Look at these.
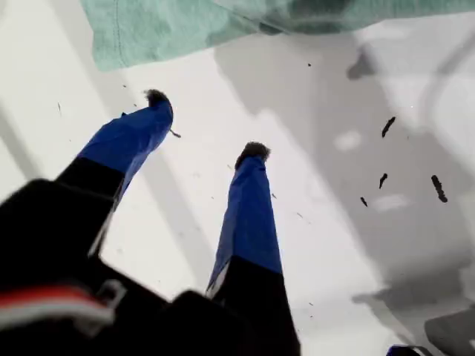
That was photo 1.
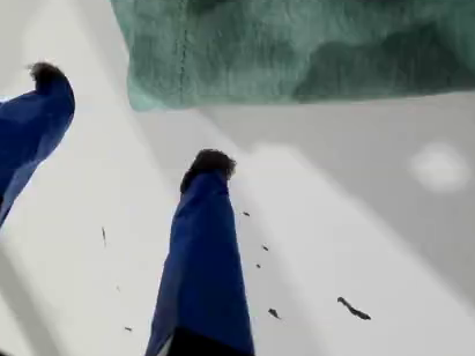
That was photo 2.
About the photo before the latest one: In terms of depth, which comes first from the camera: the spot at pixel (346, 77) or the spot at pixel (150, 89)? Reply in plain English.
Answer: The spot at pixel (346, 77) is nearer.
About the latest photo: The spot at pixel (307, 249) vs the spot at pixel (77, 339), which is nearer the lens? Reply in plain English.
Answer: The spot at pixel (307, 249) is closer.
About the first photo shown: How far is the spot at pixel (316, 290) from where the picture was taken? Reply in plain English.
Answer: The depth is 23.6cm.
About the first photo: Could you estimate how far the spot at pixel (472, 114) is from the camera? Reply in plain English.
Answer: The spot at pixel (472, 114) sits about 14.3cm away.
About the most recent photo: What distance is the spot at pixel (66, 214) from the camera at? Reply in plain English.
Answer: About 21.6cm.
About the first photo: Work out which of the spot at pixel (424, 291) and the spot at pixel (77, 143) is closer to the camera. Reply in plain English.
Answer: That's the spot at pixel (424, 291).
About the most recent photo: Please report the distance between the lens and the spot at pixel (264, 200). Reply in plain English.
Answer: It's 16.7cm away.
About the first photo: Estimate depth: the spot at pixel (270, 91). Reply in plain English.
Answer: Around 17.8cm.
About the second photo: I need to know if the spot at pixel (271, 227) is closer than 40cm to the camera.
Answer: Yes
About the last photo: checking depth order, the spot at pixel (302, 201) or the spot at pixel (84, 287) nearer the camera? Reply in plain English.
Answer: The nearer one is the spot at pixel (302, 201).
